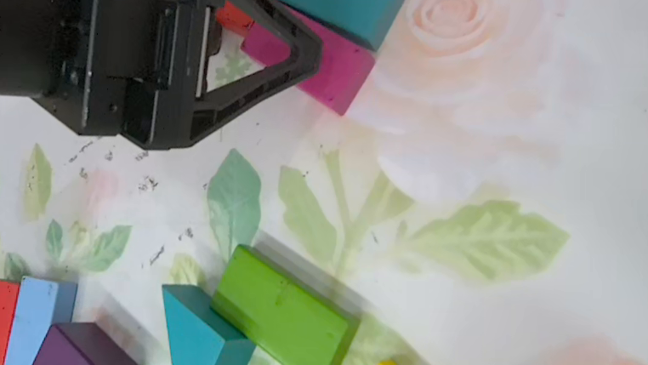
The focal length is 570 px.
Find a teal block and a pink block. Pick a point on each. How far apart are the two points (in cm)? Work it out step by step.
Teal block: pixel (212, 351), depth ≈ 23.3 cm
Pink block: pixel (331, 86), depth ≈ 26.6 cm
Offset in the image plane ≈ 11.5 cm
Depth offset = 26.6 - 23.3 = 3.3 cm
Straight-line distance = sqrt(offset in the image plane^2 + depth offset^2) = sqrt(11.5^2 + 3.3^2) = 12.0 cm
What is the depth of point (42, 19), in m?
0.198
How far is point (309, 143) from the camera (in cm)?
26.9
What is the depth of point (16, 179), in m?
0.357
